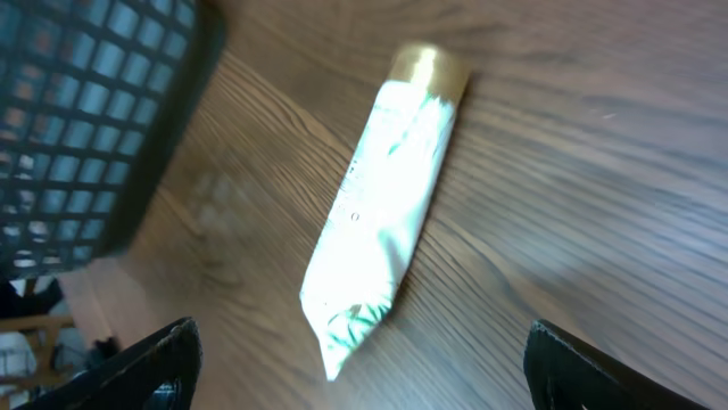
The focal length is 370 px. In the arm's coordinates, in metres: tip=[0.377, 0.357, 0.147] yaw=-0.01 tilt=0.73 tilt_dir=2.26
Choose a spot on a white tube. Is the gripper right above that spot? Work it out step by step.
White tube: at (370, 234)
Spot straight below the gripper: (485, 284)
Gap right in the picture ≈ -0.060 m
Gap up in the picture ≈ 0.030 m
Picture right, in the arm's axes = (cos(yaw), sin(yaw)) = (cos(-0.01), sin(-0.01)) = (1.000, -0.010)
Picture up, in the arm's axes = (-sin(yaw), cos(yaw)) = (0.010, 1.000)
Move = gap right · picture right + gap up · picture up = -0.060 · (1.000, -0.010) + 0.030 · (0.010, 1.000) = (-0.060, 0.031) m
New position = tip + move = (0.377, 0.357) + (-0.060, 0.031) = (0.317, 0.388) m
Distance to move = √((-0.060)² + 0.031²) = 0.068 m
Lined up (within 0.02 m)? 0.068 ≥ 0.02, so no
